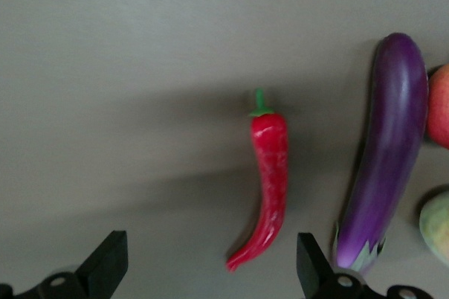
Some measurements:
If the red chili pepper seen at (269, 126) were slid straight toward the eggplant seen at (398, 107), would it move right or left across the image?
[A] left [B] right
B

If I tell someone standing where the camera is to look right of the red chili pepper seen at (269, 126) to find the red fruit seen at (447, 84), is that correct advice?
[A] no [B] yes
B

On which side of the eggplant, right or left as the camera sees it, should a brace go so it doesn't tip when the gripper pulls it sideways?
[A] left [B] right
A

